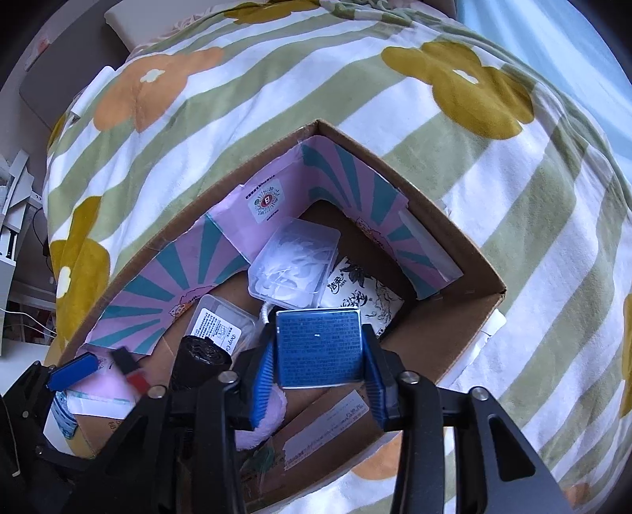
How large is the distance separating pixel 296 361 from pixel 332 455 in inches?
2.46

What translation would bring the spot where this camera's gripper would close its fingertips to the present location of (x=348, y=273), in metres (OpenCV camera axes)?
(0.025, -0.034, 0.065)

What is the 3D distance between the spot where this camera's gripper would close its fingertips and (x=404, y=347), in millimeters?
66

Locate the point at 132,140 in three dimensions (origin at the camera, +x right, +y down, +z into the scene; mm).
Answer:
(-301, -212, 267)

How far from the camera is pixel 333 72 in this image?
250 mm

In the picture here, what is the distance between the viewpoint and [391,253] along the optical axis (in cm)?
19.8

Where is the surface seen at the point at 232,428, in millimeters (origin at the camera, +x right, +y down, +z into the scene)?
(-25, 47, 58)

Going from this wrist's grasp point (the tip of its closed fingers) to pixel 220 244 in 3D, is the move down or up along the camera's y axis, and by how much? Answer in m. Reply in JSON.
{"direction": "up", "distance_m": 0.055}

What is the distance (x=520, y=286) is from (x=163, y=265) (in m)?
0.33

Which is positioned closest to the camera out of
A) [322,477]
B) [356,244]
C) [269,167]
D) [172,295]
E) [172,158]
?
[322,477]

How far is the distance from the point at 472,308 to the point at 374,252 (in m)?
0.10

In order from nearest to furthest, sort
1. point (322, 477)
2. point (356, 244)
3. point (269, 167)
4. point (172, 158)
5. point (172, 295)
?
1. point (322, 477)
2. point (269, 167)
3. point (172, 295)
4. point (356, 244)
5. point (172, 158)

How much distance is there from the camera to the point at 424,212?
13.1cm

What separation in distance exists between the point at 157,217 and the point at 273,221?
0.17 m

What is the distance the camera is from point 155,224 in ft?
0.80

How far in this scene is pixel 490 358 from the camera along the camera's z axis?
184 mm

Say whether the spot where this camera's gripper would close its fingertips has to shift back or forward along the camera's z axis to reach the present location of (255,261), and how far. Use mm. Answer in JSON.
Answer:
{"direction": "forward", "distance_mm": 61}

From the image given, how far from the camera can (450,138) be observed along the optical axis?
21.7cm

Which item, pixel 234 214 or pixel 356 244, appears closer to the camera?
pixel 234 214

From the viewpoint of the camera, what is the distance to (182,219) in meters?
0.13

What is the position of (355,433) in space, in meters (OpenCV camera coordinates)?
(0.021, 0.088, 0.107)

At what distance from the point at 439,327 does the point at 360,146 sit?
0.13 meters

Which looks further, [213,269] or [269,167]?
[213,269]

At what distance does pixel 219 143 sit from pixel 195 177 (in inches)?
2.16

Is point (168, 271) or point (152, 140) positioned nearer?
point (168, 271)

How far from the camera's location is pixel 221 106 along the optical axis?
26.6cm

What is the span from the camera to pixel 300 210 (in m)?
0.22
